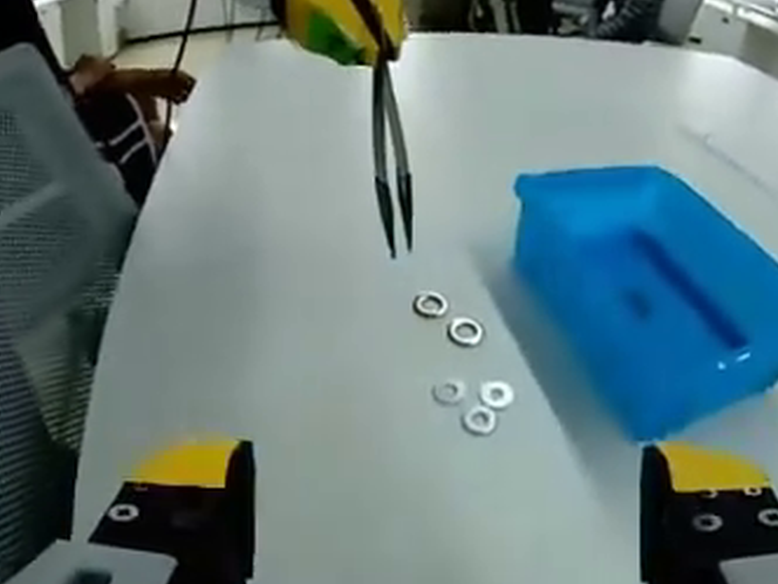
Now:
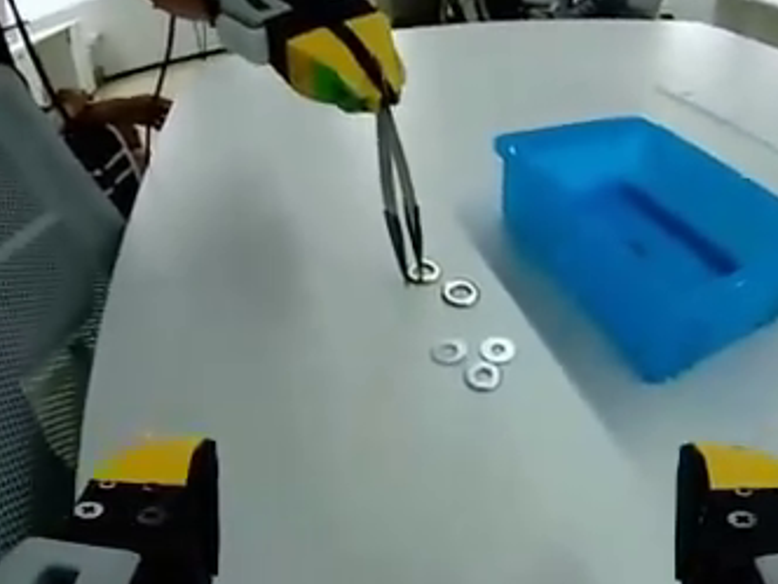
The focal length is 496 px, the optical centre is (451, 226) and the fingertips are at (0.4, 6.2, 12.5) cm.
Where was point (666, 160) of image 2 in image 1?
[680, 212]
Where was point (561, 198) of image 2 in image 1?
[573, 245]
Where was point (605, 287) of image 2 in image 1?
[608, 345]
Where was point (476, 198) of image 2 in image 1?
[490, 235]
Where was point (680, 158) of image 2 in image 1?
[694, 212]
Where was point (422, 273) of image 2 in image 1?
[431, 306]
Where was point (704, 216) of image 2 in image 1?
[710, 274]
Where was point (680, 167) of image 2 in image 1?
[693, 221]
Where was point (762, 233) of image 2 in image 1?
[766, 304]
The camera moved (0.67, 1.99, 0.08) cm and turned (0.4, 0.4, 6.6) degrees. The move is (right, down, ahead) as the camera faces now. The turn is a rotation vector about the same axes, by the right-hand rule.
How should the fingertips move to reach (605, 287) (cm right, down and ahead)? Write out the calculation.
Same point in image 1: (608, 345)
Lens distortion: too large to triangulate
Estimated depth ≈ 21.9 cm
Right of the camera ≈ 7.1 cm
Down from the camera ≈ 2.8 cm
Offset = (right, down, depth) − fingertips = (7.1, 2.8, 21.9) − (0.4, 6.2, 12.5) = (6.7, -3.4, 9.4) cm
Between the fingers? no
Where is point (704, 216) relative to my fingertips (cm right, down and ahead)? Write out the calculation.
Same point in image 1: (710, 274)
Lens distortion: too large to triangulate
Estimated depth ≈ 28.1 cm
Right of the camera ≈ 15.7 cm
Down from the camera ≈ -0.6 cm
Offset = (right, down, depth) − fingertips = (15.7, -0.6, 28.1) − (0.4, 6.2, 12.5) = (15.3, -6.8, 15.6) cm
Between the fingers? no
